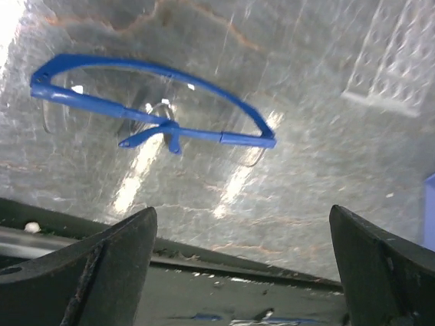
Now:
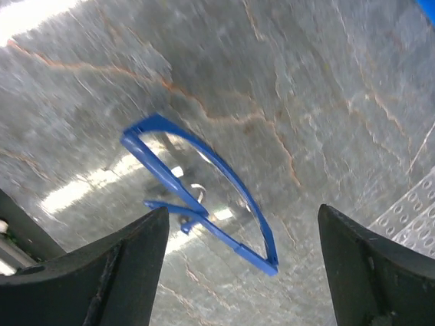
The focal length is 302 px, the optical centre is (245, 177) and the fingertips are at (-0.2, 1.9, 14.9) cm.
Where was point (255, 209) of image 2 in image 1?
[228, 97]
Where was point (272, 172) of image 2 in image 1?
[221, 50]
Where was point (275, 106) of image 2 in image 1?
out of view
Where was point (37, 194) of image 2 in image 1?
[32, 187]
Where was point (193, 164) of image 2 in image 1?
[140, 85]
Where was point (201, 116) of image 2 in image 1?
[110, 33]
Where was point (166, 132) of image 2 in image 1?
[81, 66]
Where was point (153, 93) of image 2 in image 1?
[47, 37]
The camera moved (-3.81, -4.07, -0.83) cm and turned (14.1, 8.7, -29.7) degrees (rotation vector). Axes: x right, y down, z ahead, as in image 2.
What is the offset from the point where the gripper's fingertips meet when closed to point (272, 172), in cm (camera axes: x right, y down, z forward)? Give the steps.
In image 1: (221, 50)
Lens distortion: small
Corrected for the turn = (221, 50) rotated by (-14.1, -8.7, 29.7) degrees = (224, 120)
Parallax in y = 120 − 172 = -52 px
Pixels from centre = 120 − 177 = -57 px
Depth = (focal length × move down − pixels from centre × move ahead) / parallax = (302 × (-4.07) − (-57) × (-0.83)) / (-52) = (-1229.14 − 47.31) / (-52) = -1276.45 / (-52) = 24.5 cm
Right of the camera = (x − centre x) × depth / focal length = (272 − 245) × 24.5 / 302 = 2.2 cm
Down from the camera = (y − centre y) × depth / focal length = (172 − 177) × 24.5 / 302 = -0.4 cm
Offset = (right, down, depth) − fingertips = (2.2, -0.4, 24.5) − (-0.2, 1.9, 14.9) = (2.4, -2.3, 9.6) cm
Would closing now pinch that exact spot? no
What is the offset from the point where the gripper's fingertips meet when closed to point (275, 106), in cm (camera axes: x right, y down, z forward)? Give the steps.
In image 1: out of view, so can't triangulate
Estimated depth ≈ 21.6 cm
Right of the camera = (x − centre x) × depth / focal length = (275 − 245) × 21.6 / 302 = 2.1 cm
Down from the camera = (y − centre y) × depth / focal length = (106 − 177) × 21.6 / 302 = -5.1 cm
Offset = (right, down, depth) − fingertips = (2.1, -5.1, 21.6) − (-0.2, 1.9, 14.9) = (2.3, -7.0, 6.7) cm
Would closing now pinch that exact spot? no
